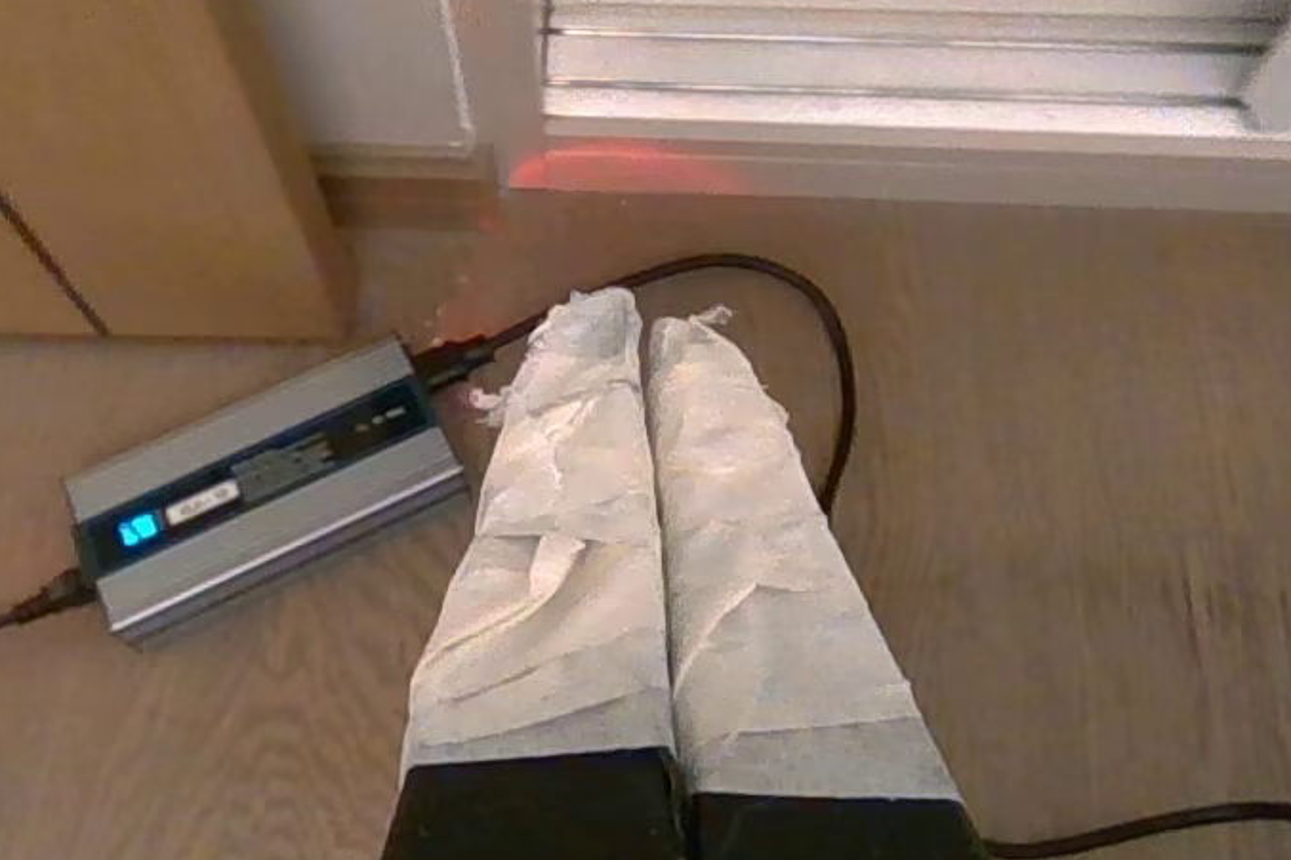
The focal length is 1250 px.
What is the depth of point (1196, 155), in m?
0.797
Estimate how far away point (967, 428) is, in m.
0.786
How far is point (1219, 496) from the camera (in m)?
0.756
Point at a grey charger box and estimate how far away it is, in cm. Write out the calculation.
Position in the image: (319, 460)
Edge pixels: (82, 571), (436, 413)
Span in pixels = √((436 − 82)² + (571 − 413)²) = 388 px
Real span ≈ 22.9 cm
Distance = focal length × real span / span in pixels = 1250 × 22.9 / 388 = 73.8 cm
